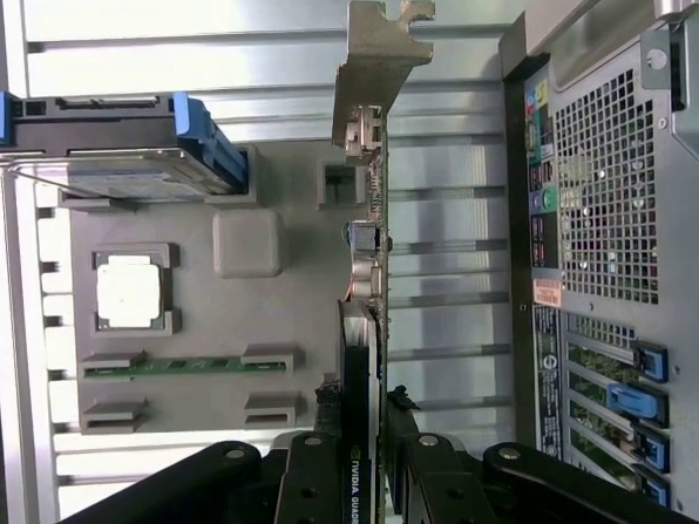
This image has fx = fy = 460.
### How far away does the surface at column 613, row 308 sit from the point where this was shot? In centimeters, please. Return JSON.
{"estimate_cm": 24.1}

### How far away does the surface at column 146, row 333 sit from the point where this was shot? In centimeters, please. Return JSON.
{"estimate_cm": 32.1}

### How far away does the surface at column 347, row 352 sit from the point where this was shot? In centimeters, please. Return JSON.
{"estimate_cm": 14.2}

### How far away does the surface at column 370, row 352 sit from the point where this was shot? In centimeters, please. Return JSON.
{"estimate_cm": 14.1}

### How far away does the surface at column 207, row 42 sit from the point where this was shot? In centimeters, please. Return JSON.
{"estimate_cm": 33.7}

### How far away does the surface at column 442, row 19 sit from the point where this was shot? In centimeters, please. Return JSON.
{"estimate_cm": 34.3}

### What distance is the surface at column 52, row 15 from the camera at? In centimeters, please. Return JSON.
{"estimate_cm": 33.2}

